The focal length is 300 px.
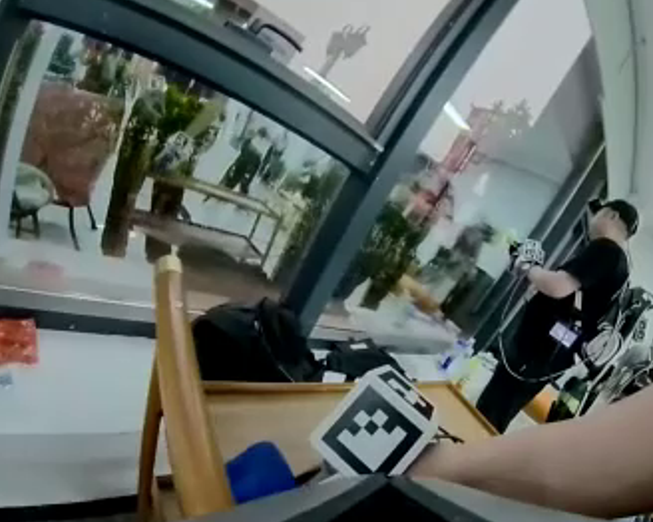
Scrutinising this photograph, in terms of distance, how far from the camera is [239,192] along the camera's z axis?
2.685ft

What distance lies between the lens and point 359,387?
0.190 m

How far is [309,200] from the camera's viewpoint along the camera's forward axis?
915 mm

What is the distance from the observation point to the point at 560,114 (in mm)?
1316

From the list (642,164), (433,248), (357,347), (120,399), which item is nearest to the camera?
(120,399)

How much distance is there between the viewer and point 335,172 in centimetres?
90.5

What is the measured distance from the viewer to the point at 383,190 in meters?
0.854

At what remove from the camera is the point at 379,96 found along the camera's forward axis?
80.0cm

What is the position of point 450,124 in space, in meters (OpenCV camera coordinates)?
(0.428, -0.512, 1.029)

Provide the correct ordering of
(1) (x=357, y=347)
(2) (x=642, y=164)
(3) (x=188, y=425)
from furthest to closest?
(2) (x=642, y=164) > (1) (x=357, y=347) > (3) (x=188, y=425)

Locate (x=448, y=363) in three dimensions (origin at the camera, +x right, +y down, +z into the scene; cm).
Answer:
(66.9, 55.0, 148.9)

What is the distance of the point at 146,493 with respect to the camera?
30.8cm

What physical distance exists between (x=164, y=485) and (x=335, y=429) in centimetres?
39.6

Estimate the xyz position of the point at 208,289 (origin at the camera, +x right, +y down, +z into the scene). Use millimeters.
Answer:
(-355, 77, 896)

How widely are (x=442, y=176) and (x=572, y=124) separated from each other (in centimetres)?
111.7

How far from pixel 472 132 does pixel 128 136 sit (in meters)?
1.127

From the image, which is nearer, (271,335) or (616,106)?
(271,335)

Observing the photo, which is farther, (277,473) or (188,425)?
(277,473)

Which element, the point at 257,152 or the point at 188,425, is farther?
the point at 257,152

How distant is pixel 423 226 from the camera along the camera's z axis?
1.234 metres

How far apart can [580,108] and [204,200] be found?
196.0cm

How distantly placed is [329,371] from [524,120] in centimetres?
141.7

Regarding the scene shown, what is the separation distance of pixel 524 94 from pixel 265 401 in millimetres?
1509
